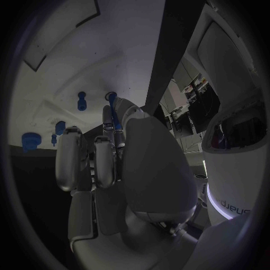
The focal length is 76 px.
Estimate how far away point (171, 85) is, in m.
1.21
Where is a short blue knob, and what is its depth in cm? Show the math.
Location: (83, 101)
Opposite edges: (82, 91), (82, 111)
Size in the image = 111 - 91 = 20 px
True size ≈ 2.4 cm
Depth = focal length × true size / size in the image = 76 × 2.4 / 20 = 9.1 cm
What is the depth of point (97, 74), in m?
0.08
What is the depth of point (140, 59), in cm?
9.1
